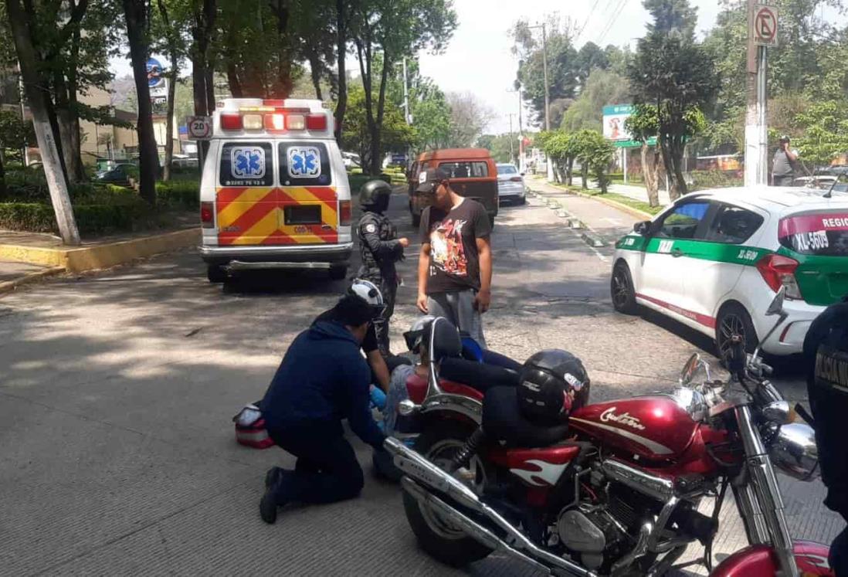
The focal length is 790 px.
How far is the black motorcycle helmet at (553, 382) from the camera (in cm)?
329.7
